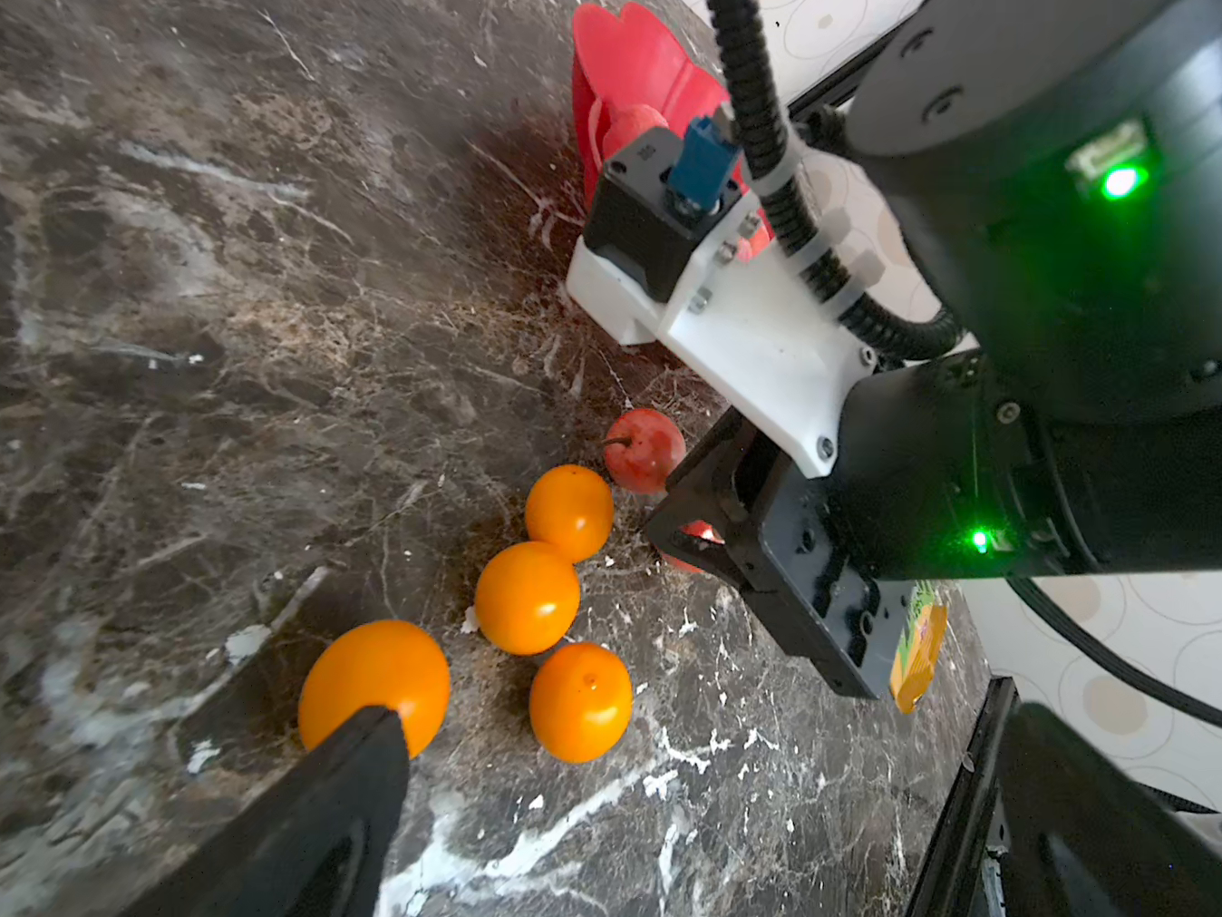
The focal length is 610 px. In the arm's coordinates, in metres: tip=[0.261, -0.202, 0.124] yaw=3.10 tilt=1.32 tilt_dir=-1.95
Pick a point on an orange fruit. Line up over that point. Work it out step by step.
Orange fruit: at (372, 685)
Spot straight below the gripper: (326, 801)
Offset right in the picture ≈ -0.011 m (measured in the arm's xy plane; from this camera angle, the point appears right of the landing spot)
Offset up in the picture ≈ 0.019 m
Picture right, in the arm's axes = (cos(yaw), sin(yaw)) = (cos(3.10), sin(3.10)) = (-0.999, 0.042)
Picture up, in the arm's axes = (-sin(yaw), cos(yaw)) = (-0.042, -0.999)
Move = offset right × picture right + offset up × picture up = -0.011 × (-0.999, 0.042) + 0.019 × (-0.042, -0.999) = (0.010, -0.019) m
Goal = tip + move = (0.261, -0.202) + (0.010, -0.019) = (0.271, -0.221) m
Length of the move = √(0.010² + (-0.019)²) = 0.021 m
Lined up already (within 0.02 m)? 0.021 ≥ 0.02, so no
